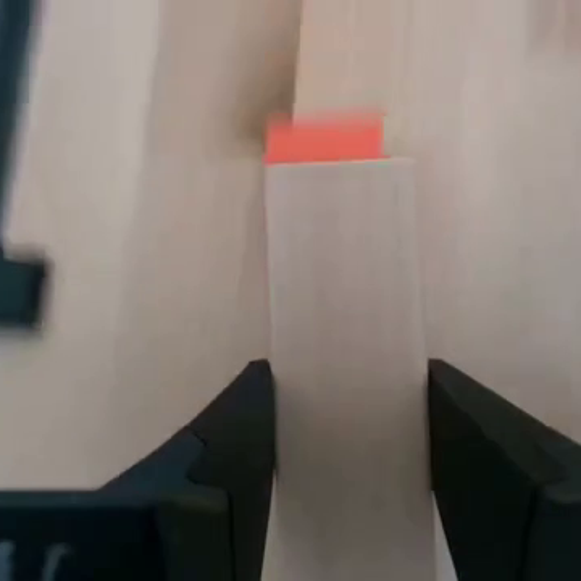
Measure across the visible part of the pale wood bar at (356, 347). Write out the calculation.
True size ≈ 2.9 cm
Endpoints: (271, 347), (423, 347)
Apparent size = 423 - 271 = 152 px
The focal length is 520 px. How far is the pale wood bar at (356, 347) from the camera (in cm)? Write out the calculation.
Depth = focal length · true size / apparent size = 520 · 2.9 / 152 = 9.9 cm
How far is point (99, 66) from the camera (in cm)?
17.8
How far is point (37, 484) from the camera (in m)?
0.157
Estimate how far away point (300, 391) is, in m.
0.099
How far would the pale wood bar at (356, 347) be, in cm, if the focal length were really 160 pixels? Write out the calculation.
Depth = focal length · true size / apparent size = 160 · 2.9 / 152 = 3.1 cm
